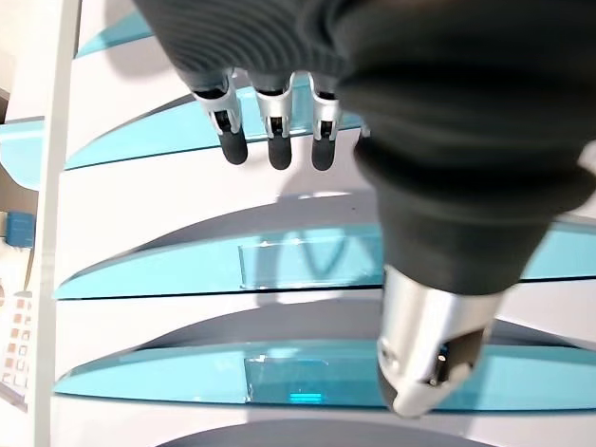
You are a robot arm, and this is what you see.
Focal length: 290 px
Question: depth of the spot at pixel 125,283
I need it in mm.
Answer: The spot at pixel 125,283 sits about 192 millimeters away.

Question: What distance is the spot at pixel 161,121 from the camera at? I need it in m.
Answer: That's 0.218 meters.

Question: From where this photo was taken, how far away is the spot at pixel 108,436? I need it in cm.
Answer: Maybe 16.8 centimeters.

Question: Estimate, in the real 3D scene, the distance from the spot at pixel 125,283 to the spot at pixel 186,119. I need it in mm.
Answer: Looks like 121 millimeters.

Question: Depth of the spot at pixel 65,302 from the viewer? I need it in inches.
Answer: Looks like 8.0 inches.

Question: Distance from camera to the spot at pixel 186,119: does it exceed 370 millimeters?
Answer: No

